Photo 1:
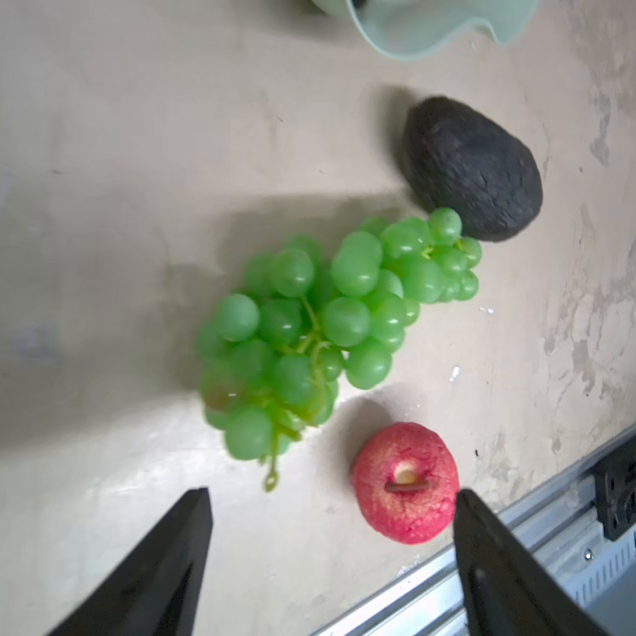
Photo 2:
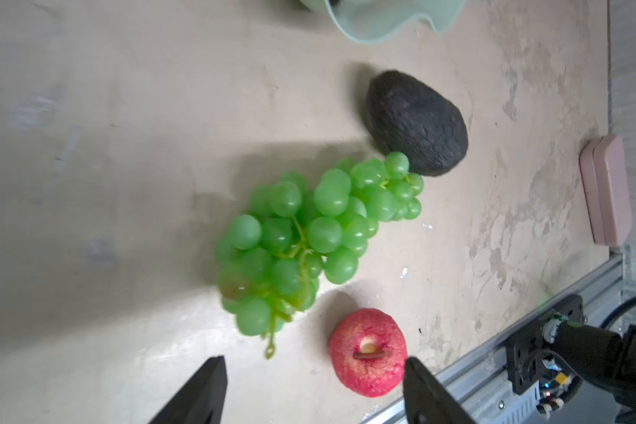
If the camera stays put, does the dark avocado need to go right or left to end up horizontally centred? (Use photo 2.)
Left
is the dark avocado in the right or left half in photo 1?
Right
